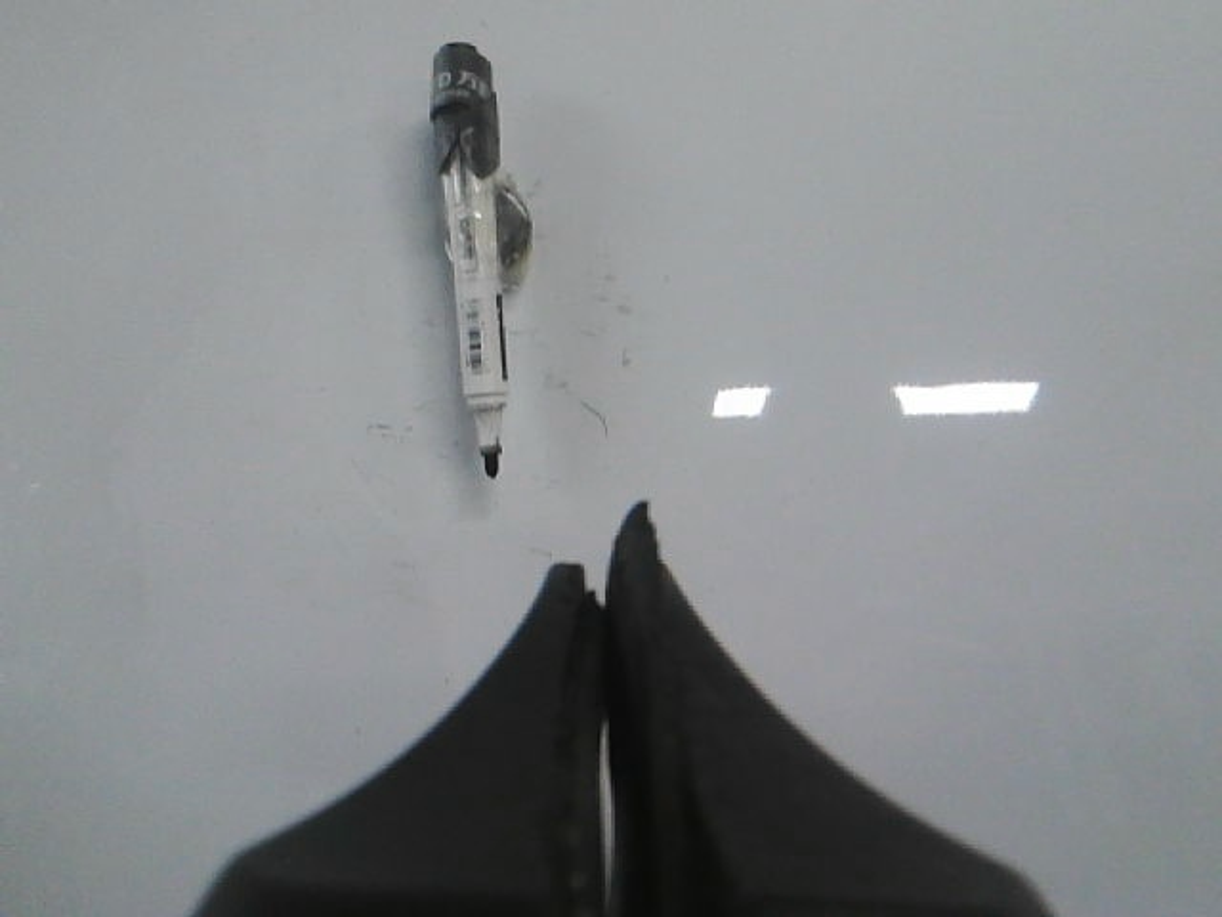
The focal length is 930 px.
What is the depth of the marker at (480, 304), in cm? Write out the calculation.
Actual size ≈ 13.8 cm
Edge pixels: (457, 42), (496, 472)
Size in the image = √((496 − 457)² + (472 − 42)²) = 432 px
Depth = focal length × actual size ÷ size in the image = 930 × 13.8 ÷ 432 = 29.7 cm
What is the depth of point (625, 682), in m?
0.104
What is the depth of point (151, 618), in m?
0.322
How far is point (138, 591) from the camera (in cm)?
32.2
